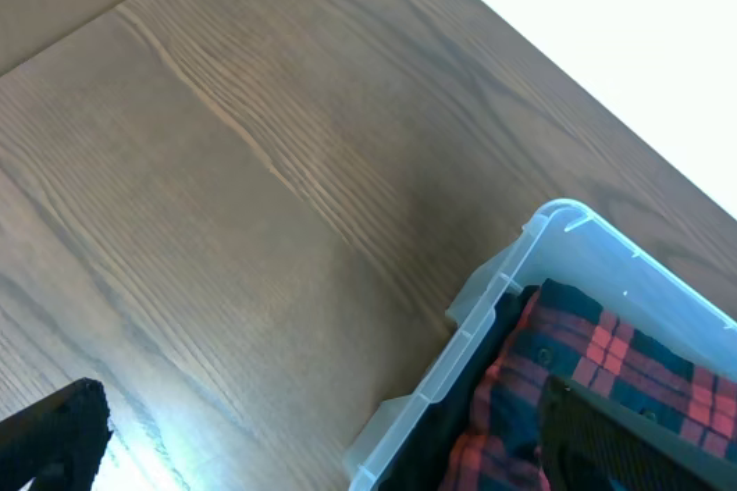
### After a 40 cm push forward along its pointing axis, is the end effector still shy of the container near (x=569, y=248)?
no

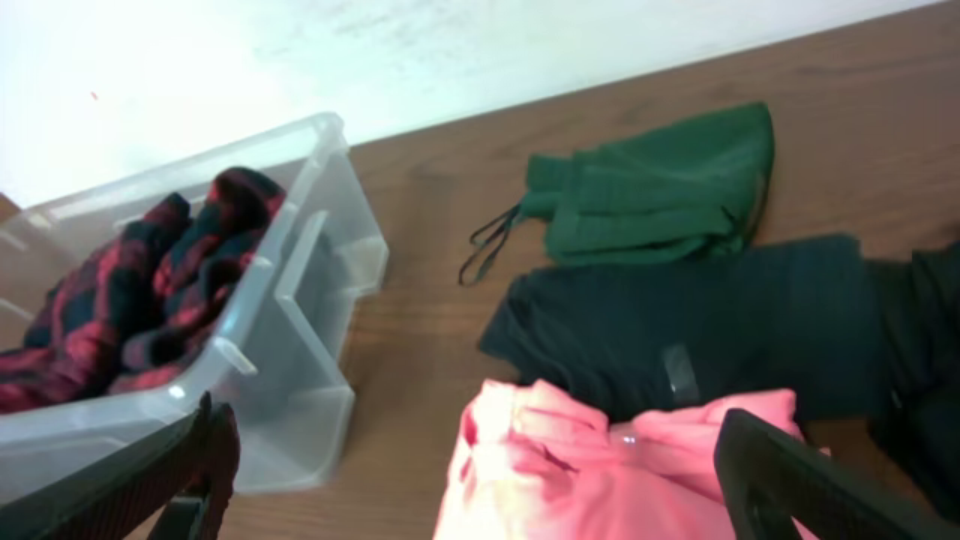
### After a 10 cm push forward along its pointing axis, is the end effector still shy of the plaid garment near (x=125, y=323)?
yes

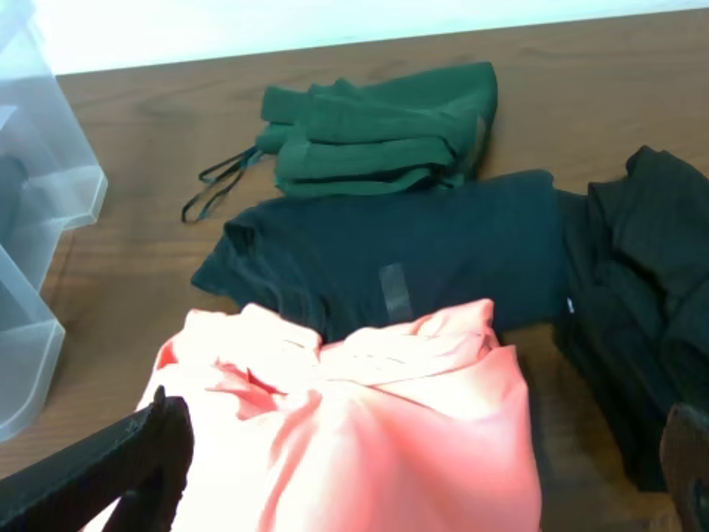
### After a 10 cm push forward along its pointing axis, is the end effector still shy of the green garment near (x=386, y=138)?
yes

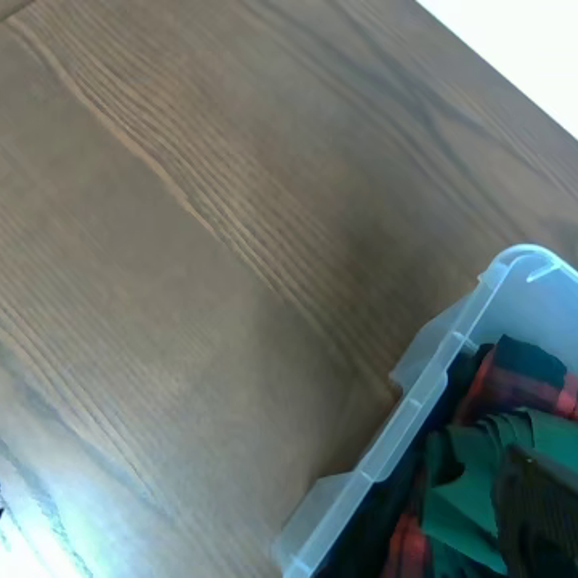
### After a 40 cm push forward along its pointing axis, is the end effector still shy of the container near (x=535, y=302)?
no

